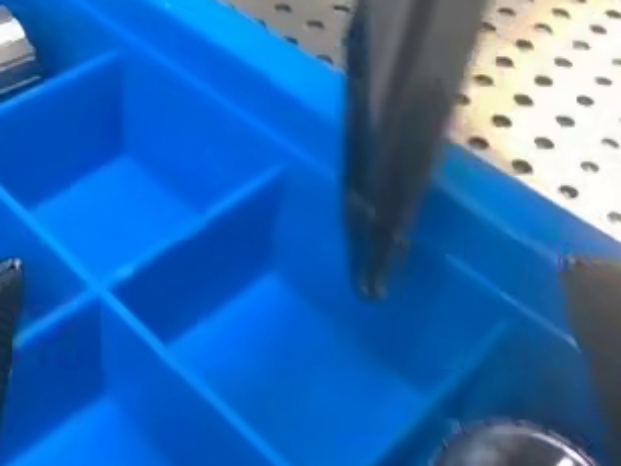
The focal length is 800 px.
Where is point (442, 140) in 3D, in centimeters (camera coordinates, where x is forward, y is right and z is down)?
(11.9, 1.9, -1.4)

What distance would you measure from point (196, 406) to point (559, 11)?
252 mm

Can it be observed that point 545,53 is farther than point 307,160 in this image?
Yes

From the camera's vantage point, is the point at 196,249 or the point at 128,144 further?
the point at 128,144

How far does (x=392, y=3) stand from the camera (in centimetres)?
11.6

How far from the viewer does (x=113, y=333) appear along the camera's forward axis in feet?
0.494

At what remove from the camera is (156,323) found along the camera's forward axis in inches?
6.61

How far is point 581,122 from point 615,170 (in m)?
0.025

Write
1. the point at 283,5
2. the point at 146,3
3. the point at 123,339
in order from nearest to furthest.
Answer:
the point at 123,339 → the point at 146,3 → the point at 283,5

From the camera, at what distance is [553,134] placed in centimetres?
27.2

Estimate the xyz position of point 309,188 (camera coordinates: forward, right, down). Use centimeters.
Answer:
(17.3, -0.1, -1.0)

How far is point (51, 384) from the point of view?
15.1cm

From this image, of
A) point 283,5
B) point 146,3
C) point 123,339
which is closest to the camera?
point 123,339

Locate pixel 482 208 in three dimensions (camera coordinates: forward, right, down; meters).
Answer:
(0.149, 0.031, -0.005)

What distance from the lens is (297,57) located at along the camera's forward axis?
6.89 inches

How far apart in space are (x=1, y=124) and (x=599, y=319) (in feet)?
0.460

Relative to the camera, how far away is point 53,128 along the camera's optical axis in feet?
0.633

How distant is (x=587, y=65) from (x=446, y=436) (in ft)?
0.633

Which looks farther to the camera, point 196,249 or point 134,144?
point 134,144

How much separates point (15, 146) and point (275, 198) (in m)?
0.066

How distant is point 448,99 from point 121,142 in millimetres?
119

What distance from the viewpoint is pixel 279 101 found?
17.0 cm

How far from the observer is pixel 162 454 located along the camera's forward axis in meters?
0.159
